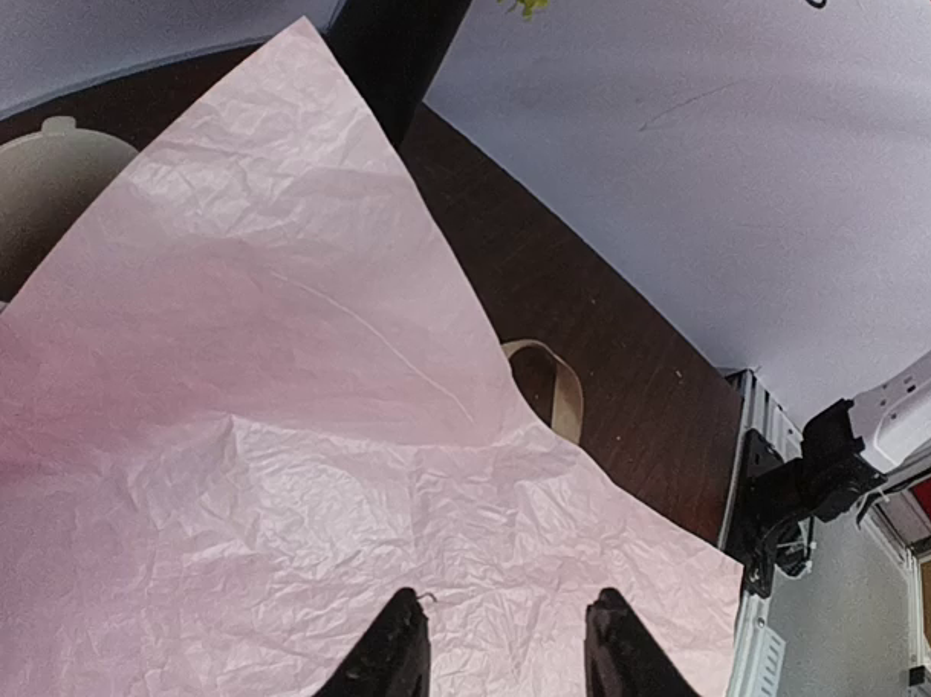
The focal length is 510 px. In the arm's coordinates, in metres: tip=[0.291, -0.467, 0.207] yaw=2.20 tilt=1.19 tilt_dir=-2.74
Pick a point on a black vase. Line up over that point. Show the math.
Black vase: at (399, 16)
Going straight down, the gripper lands at: (319, 657)
Offset right in the image ≈ -0.076 m (measured in the arm's xy plane; from this camera angle, the point appears right of the landing spot)
Offset up in the image ≈ 0.316 m
Image right, in the arm's axes = (cos(yaw), sin(yaw)) = (cos(2.20), sin(2.20)) = (-0.589, 0.808)
Image up, in the arm's axes = (-sin(yaw), cos(yaw)) = (-0.808, -0.589)
Move = offset right * image right + offset up * image up = -0.076 * (-0.589, 0.808) + 0.316 * (-0.808, -0.589) = (-0.211, -0.248) m
Target = tip + move = (0.291, -0.467) + (-0.211, -0.248) = (0.080, -0.715) m
Length of the move = sqrt((-0.211)^2 + (-0.248)^2) = 0.326 m
Already lined up (within 0.02 m)? 0.326 >= 0.02, so no
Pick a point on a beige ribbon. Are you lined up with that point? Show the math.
Beige ribbon: at (569, 395)
Going straight down, the gripper lands at: (319, 657)
Offset right in the image ≈ 0.162 m
Offset up in the image ≈ 0.219 m
Image right, in the arm's axes = (cos(yaw), sin(yaw)) = (cos(2.20), sin(2.20)) = (-0.589, 0.808)
Image up, in the arm's axes = (-sin(yaw), cos(yaw)) = (-0.808, -0.589)
Move = offset right * image right + offset up * image up = 0.162 * (-0.589, 0.808) + 0.219 * (-0.808, -0.589) = (-0.272, 0.002) m
Target = tip + move = (0.291, -0.467) + (-0.272, 0.002) = (0.019, -0.465) m
Length of the move = sqrt((-0.272)^2 + 0.002^2) = 0.272 m
Lined up (within 0.02 m)? 0.272 >= 0.02, so no
